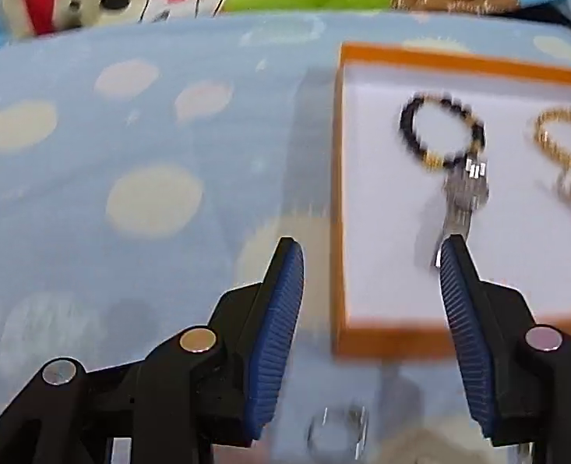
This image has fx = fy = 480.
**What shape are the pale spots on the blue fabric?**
Roughly round

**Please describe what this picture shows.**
Two black gripper fingers with blue inner surfaces reach towards an orange-edged white tray holding jewellery and a silver-coloured item, set on a light blue fabric with pale spots.

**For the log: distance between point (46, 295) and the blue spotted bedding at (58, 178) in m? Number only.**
0.073

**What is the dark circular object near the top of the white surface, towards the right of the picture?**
It is a black beaded bracelet with some gold-coloured beads.

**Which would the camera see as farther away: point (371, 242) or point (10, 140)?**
point (10, 140)

